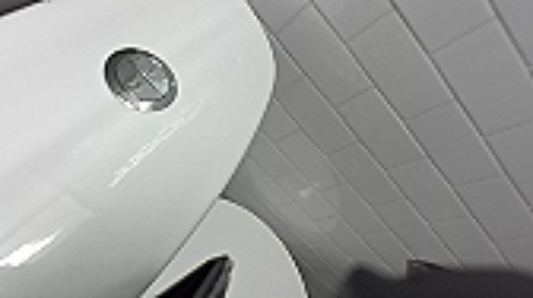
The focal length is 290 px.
Q1. Tell me the width of the flush button in the real world. Report lengths in inches. Number only.
A1. 2.2

Q2. From this vantage point, how far off is the flush button, in inches? Number only.
A2. 9.4

